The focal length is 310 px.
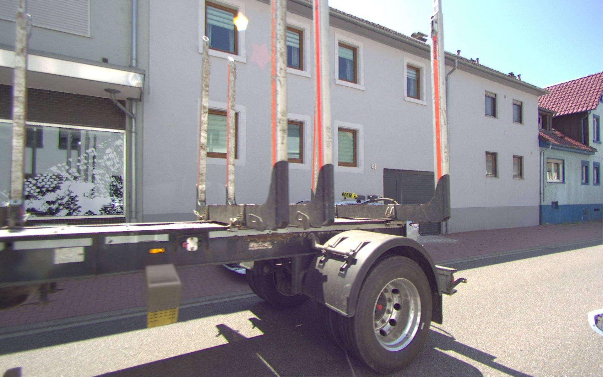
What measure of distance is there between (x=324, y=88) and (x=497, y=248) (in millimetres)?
8911

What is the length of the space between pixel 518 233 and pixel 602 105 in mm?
17576

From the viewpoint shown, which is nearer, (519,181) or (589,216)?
(519,181)

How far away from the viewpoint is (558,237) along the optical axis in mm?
11396

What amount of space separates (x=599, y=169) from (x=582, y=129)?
11.5 ft

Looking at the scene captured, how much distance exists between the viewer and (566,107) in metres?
20.7

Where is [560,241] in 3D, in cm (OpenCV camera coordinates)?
(884, 168, 1067)

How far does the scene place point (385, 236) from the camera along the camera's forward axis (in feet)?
11.3

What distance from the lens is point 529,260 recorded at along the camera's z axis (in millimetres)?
7321

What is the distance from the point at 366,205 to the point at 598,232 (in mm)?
16199

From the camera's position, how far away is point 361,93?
2.61 meters

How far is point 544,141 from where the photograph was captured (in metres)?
16.6

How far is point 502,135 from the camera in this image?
15030 millimetres

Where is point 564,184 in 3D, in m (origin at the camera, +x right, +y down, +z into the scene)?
(15.71, -0.36, 18.62)

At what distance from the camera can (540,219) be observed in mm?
17139

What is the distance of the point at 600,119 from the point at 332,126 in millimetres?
29092

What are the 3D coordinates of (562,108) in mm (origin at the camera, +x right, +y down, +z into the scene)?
(17489, -5350, 20891)

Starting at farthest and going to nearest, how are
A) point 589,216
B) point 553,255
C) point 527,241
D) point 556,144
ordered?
point 589,216
point 556,144
point 527,241
point 553,255

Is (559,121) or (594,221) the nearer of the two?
(594,221)

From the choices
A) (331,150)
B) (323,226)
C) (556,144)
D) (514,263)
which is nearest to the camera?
(331,150)

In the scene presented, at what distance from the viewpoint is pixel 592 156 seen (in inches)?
819

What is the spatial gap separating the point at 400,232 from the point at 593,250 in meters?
8.95

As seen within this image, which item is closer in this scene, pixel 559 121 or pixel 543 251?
pixel 543 251
